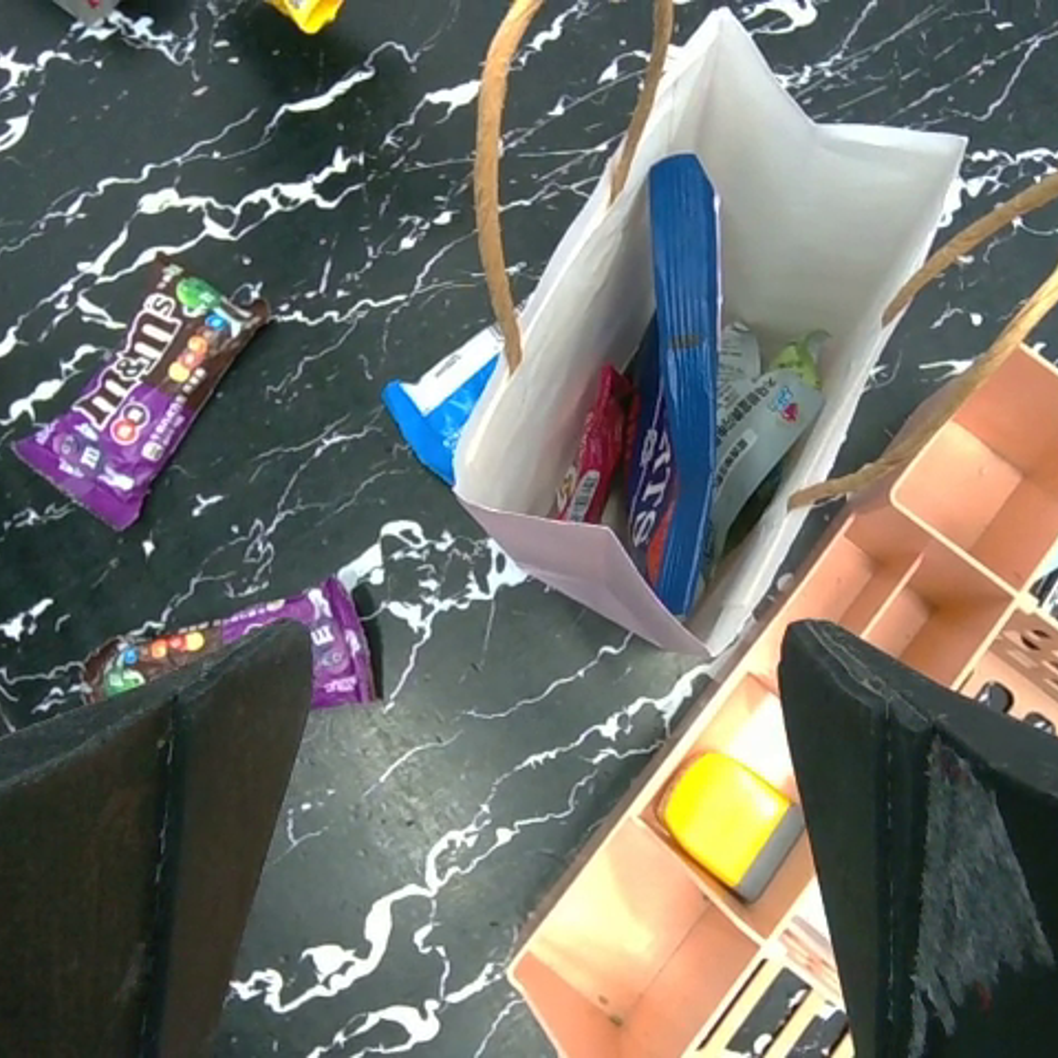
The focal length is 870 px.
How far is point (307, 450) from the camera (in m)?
0.423
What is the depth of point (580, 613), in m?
0.413
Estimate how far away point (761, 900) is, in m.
0.340
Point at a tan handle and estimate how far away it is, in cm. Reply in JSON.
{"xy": [492, 247], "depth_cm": 17.3}
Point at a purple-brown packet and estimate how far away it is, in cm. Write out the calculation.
Pixel: (104, 450)
Edges: (67, 492), (218, 291)
Span in pixels = √((218 − 67)² + (492 − 291)²) = 251 px
Real span ≈ 11.8 cm
Distance = focal length × real span / span in pixels = 870 × 11.8 / 251 = 40.9 cm
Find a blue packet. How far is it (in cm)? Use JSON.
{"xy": [677, 263], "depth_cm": 25.2}
